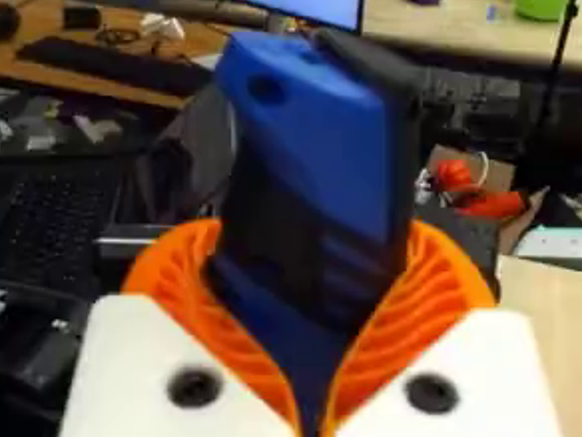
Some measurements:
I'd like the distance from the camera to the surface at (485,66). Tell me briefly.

From the viewpoint of this photo, the surface at (485,66) is 220.1cm away.

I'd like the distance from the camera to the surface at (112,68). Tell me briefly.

From the viewpoint of this photo, the surface at (112,68) is 162.7cm away.

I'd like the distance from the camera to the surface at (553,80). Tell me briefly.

From the viewpoint of this photo, the surface at (553,80) is 207.1cm away.

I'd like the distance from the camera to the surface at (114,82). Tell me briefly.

From the viewpoint of this photo, the surface at (114,82) is 157.2cm away.

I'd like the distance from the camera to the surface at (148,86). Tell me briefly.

From the viewpoint of this photo, the surface at (148,86) is 157.5cm away.

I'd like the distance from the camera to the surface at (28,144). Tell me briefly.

From the viewpoint of this photo, the surface at (28,144) is 294.6cm away.

